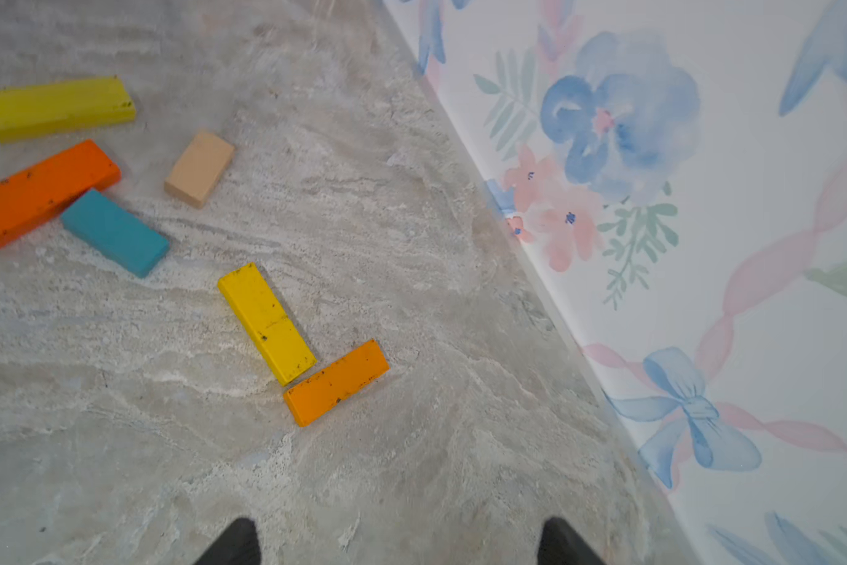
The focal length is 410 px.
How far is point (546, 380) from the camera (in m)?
0.462
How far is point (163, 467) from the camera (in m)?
0.269
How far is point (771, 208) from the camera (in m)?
0.352
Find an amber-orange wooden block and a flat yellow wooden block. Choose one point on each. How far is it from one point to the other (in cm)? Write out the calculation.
Amber-orange wooden block: at (336, 382), depth ≈ 32.8 cm
Flat yellow wooden block: at (266, 323), depth ≈ 31.5 cm
Gap across the image ≈ 6.7 cm
Depth gap = 32.8 − 31.5 = 1.3 cm
Distance = √(gap across the image² + depth gap²) = √(6.7² + 1.3²) = 6.8 cm
